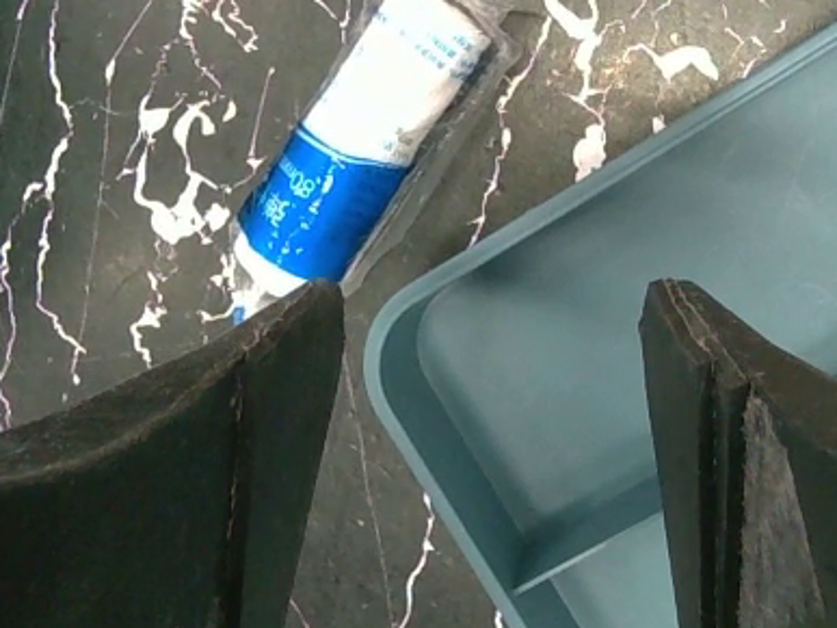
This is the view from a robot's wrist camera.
Find the distance between the blue-and-white wrapped roll near [353, 159] and the camera. In mm, please. Answer in a sentence. The range from the camera to the blue-and-white wrapped roll near [353, 159] is 205 mm.
Check: the dark blue shallow divided tray near [816, 213] lies to the left of the end effector? Reply YES or NO. NO
Gripper aimed at the blue-and-white wrapped roll near [353, 159], within 20 mm? Reply YES or NO. NO
Is the gripper going to be short of the dark blue shallow divided tray near [816, 213] even after moving 20 mm in the direction it points? Reply YES or NO. YES
